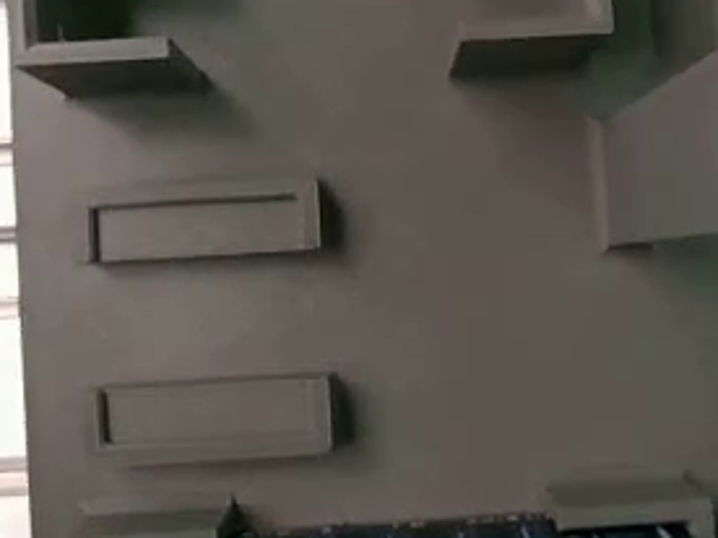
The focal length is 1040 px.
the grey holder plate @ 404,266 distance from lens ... 10 inches
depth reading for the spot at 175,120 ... 10 inches
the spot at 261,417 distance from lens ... 10 inches
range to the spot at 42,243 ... 10 inches
